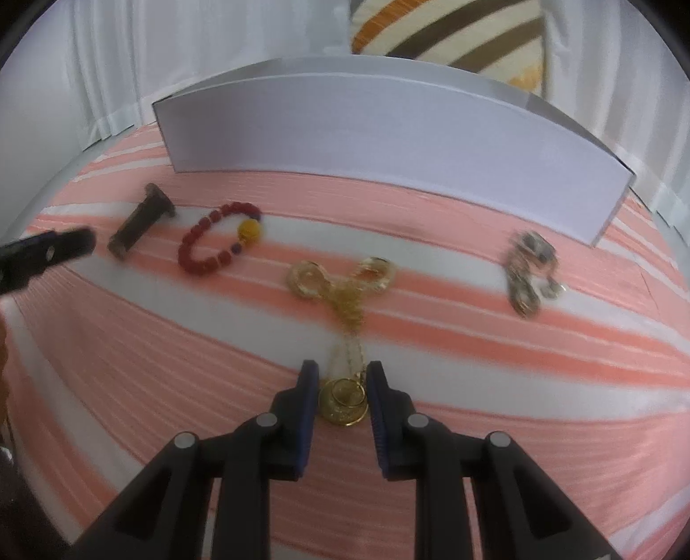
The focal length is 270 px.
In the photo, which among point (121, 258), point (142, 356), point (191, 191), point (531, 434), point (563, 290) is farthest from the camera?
point (191, 191)

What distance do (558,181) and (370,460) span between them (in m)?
0.244

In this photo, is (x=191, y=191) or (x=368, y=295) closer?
(x=368, y=295)

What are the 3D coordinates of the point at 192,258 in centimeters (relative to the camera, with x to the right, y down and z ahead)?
(-10.9, -1.7, 17.4)

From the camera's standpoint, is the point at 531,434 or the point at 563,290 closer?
the point at 531,434

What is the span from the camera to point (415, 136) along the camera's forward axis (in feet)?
0.613

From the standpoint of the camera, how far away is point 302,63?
0.380 metres

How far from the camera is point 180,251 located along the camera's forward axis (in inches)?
6.81

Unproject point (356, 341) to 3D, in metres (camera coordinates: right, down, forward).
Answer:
(0.006, 0.031, 0.135)

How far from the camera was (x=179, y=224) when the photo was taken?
199 millimetres

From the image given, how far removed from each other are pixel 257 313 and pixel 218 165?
0.199 metres

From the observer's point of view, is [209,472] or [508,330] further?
[508,330]

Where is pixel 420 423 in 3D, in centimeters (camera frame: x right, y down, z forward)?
(2.3, 4.2, 7.1)

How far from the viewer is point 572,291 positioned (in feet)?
0.514

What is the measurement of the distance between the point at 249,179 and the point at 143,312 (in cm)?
15.7

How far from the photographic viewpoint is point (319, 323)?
141mm

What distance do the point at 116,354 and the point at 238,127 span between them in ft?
0.701

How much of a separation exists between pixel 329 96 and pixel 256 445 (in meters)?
0.221

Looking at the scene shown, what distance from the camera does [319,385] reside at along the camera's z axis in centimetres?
11.6

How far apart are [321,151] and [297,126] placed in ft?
0.105

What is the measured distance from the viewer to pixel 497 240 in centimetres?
18.7

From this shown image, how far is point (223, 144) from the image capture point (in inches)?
9.04

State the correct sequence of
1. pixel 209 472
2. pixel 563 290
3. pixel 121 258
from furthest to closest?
pixel 121 258 > pixel 563 290 > pixel 209 472
